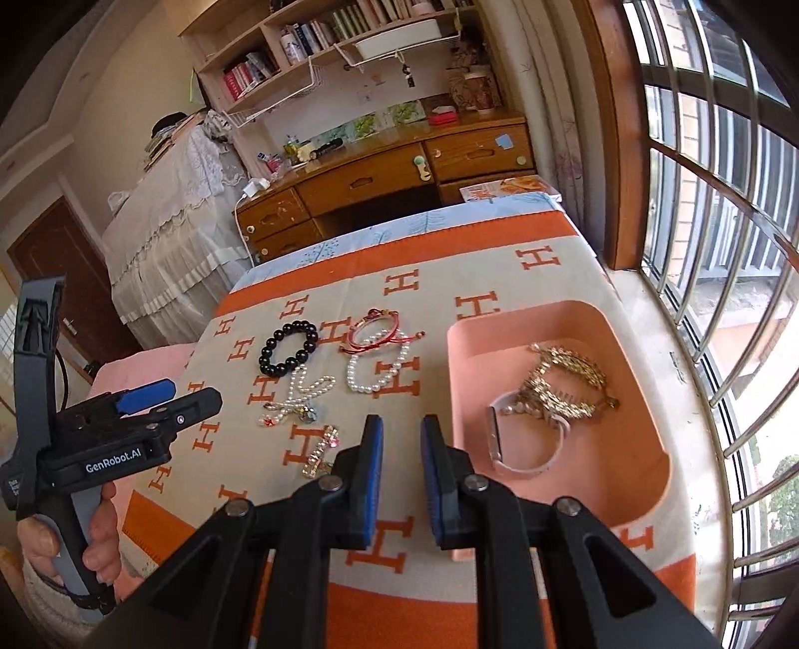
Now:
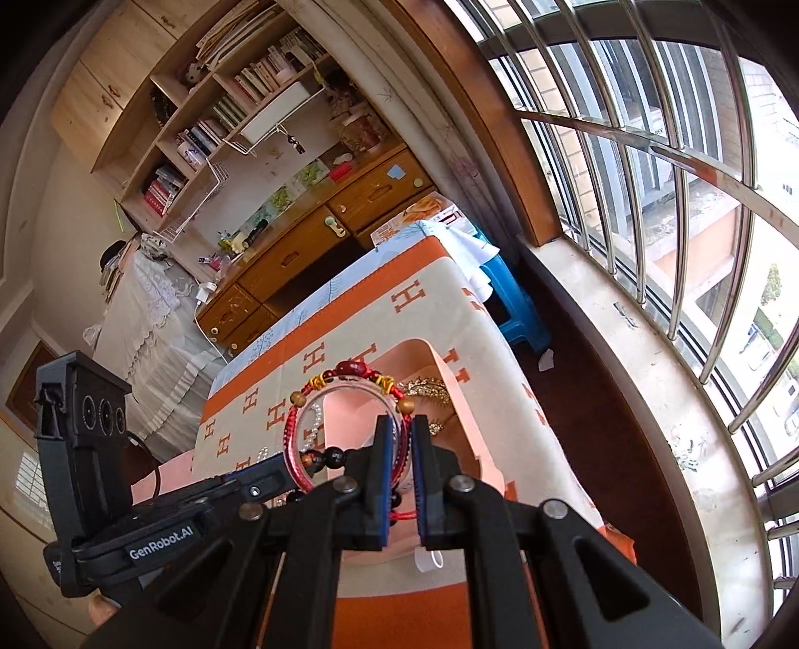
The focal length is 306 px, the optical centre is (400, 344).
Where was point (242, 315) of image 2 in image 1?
[286, 222]
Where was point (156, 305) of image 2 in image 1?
[197, 185]
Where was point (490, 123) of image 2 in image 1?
[622, 138]
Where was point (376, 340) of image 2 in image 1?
[496, 289]
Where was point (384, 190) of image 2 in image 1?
[485, 153]
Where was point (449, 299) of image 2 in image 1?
[589, 277]
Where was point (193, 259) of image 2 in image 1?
[252, 152]
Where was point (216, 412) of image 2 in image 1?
[239, 309]
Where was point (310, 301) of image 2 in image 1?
[396, 224]
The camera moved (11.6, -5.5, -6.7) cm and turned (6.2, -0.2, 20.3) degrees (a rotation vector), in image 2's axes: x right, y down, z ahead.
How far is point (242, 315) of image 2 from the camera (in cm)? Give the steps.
In image 1: (286, 222)
Lens distortion: too large to triangulate
Depth ≈ 120.2 cm
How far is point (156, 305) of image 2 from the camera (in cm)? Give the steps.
In image 1: (197, 185)
Lens distortion: too large to triangulate
Depth ≈ 115.7 cm
